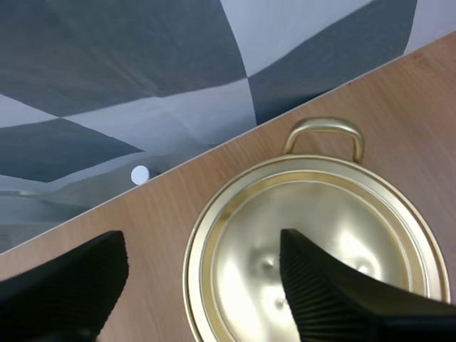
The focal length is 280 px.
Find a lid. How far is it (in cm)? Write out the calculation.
Pixel: (347, 209)
Opposite edges: (185, 259), (409, 202)
Size in pixels = √((409 − 185)² + (259 − 202)²) = 231 px
True size ≈ 16.0 cm
Depth = focal length × true size ÷ size in pixels = 280 × 16.0 ÷ 231 = 19.4 cm
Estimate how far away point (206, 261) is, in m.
0.206
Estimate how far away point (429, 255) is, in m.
0.175
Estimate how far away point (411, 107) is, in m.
0.263
